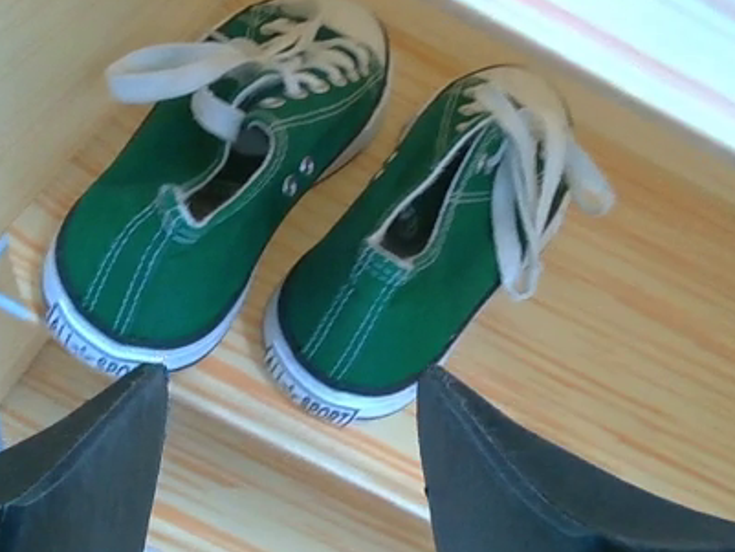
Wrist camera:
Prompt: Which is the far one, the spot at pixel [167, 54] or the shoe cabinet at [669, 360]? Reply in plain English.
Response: The farther one is the shoe cabinet at [669, 360].

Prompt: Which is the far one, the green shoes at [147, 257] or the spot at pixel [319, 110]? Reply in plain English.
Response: The farther one is the spot at pixel [319, 110].

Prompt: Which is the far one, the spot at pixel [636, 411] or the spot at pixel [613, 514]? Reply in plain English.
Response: The farther one is the spot at pixel [636, 411].

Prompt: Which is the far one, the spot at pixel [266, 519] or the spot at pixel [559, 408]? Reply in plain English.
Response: The farther one is the spot at pixel [266, 519].

